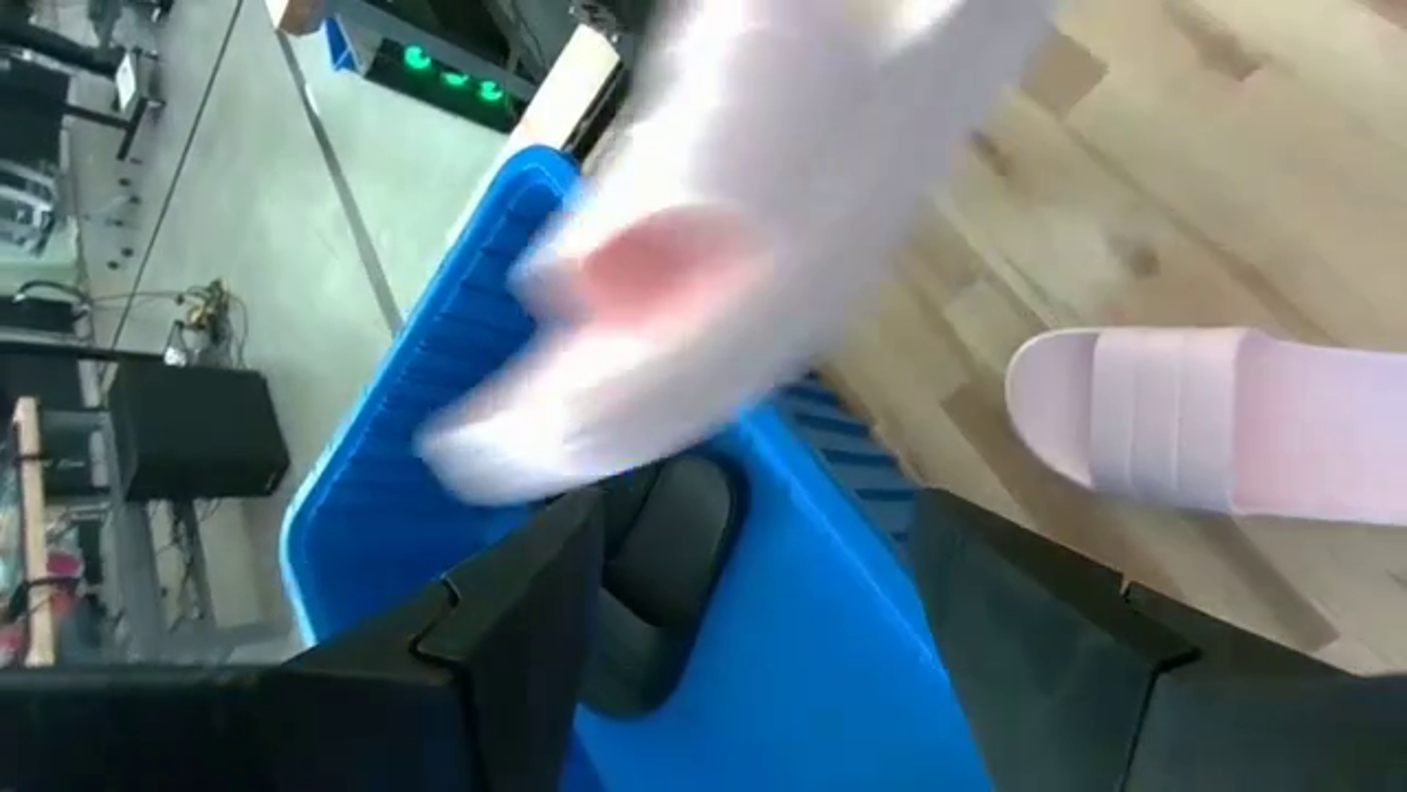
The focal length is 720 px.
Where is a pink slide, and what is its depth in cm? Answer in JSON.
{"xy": [1238, 421], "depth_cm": 35.1}
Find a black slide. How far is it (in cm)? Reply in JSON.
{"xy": [671, 504], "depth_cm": 59.2}
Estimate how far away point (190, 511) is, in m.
3.212
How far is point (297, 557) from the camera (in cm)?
59.9
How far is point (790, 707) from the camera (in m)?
0.540
